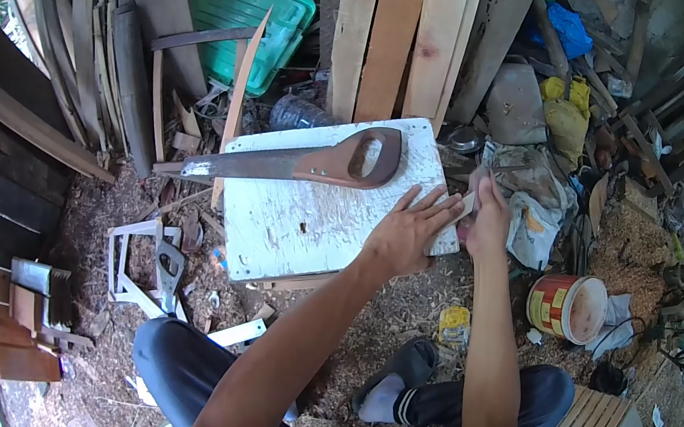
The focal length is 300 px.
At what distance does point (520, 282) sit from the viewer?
78.3 centimetres

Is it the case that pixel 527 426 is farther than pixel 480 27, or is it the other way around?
pixel 480 27

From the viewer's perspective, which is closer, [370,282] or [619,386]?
[370,282]

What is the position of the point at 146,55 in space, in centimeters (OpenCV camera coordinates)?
(-59.7, -47.3, 65.8)

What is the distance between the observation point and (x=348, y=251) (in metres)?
0.42

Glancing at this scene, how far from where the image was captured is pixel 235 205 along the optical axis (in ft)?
1.41

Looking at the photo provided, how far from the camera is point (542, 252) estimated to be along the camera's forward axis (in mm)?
737

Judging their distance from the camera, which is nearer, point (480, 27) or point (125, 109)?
point (480, 27)

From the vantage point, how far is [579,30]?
517 mm

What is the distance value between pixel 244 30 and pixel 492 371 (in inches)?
35.32

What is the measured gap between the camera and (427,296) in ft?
2.44

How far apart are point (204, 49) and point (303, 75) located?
0.36m

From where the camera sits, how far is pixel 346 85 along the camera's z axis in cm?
75.5

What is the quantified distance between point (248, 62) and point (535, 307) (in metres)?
1.05

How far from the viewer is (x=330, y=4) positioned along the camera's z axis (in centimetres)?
66.7

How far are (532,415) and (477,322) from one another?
0.790 ft

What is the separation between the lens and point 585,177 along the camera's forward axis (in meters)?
0.90

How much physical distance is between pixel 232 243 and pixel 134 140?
66.9 centimetres

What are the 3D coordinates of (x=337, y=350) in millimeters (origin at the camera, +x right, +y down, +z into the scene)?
(-17, 353, 712)

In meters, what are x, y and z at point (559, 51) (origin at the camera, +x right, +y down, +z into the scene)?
(0.693, -0.548, 0.675)

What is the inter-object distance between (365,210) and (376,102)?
479 millimetres
